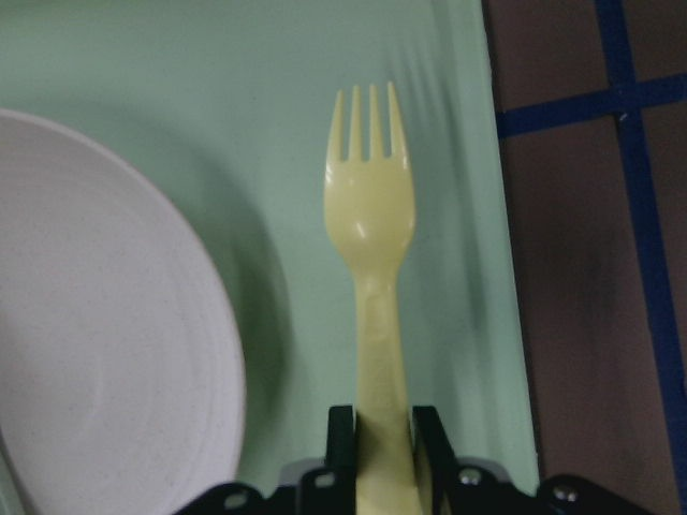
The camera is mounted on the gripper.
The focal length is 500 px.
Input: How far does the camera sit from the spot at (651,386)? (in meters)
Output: 0.190 meters
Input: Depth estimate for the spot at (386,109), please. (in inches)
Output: 7.3 inches
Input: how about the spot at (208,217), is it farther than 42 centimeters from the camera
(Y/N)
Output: N
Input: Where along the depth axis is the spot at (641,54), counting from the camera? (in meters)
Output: 0.186 meters
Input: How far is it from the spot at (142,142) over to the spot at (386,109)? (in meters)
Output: 0.095 meters
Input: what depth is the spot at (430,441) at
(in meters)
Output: 0.133 meters
